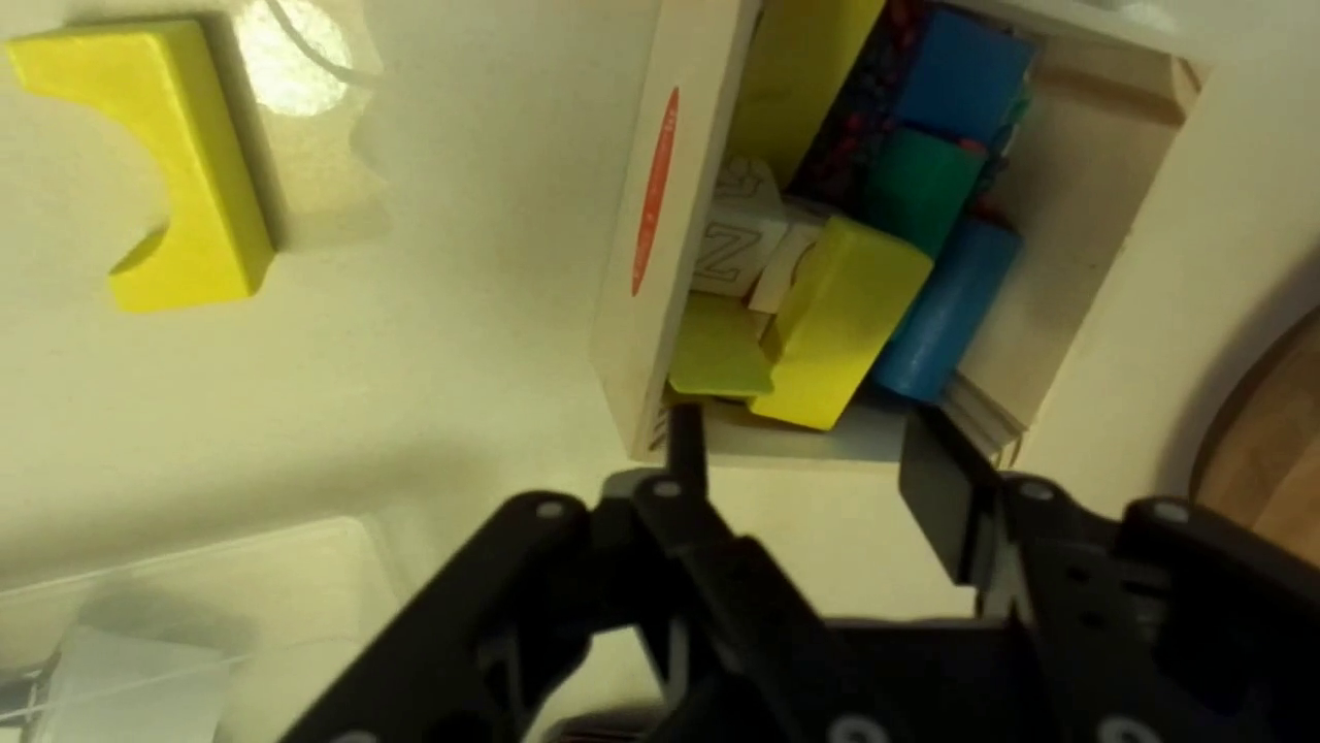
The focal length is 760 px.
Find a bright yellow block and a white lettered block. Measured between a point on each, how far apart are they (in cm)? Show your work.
Bright yellow block: at (863, 275), depth ≈ 19.8 cm
White lettered block: at (745, 225), depth ≈ 19.4 cm
Gap across the image ≈ 3.4 cm
Depth gap = 19.8 - 19.4 = 0.4 cm
Straight-line distance = sqrt(gap across the image^2 + depth gap^2) = sqrt(3.4^2 + 0.4^2) = 3.4 cm
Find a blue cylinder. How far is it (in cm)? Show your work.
Pixel: (919, 359)
Edge pixels: (899, 394), (995, 225)
Apparent size = sqrt((995 - 899)^2 + (394 - 225)^2) = 194 px
Physical size ≈ 5.9 cm
Depth = focal length * physical size / apparent size = 760 * 5.9 / 194 = 23.1 cm
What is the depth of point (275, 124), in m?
0.195
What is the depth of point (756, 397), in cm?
21.5
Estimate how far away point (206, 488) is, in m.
0.239
